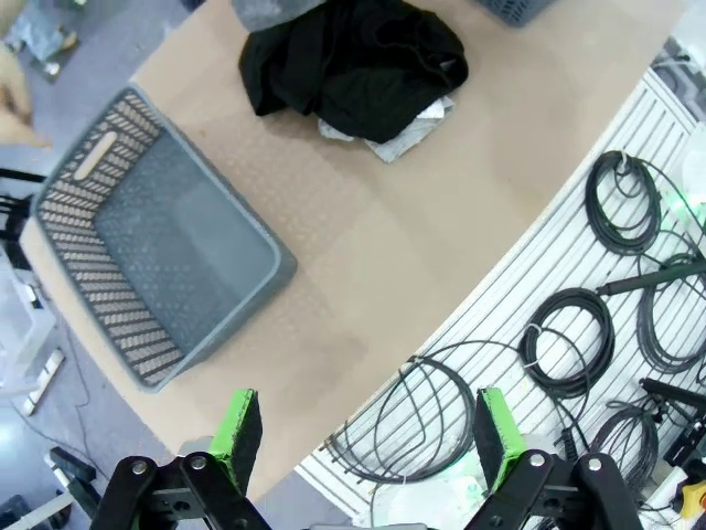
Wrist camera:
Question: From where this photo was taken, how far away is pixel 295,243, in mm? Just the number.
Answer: 494

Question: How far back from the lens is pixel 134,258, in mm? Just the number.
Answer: 508

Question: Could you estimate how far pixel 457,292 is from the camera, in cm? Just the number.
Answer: 48

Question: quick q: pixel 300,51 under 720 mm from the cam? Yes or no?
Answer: yes

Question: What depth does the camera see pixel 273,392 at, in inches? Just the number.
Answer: 19

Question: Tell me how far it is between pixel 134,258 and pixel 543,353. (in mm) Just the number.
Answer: 649

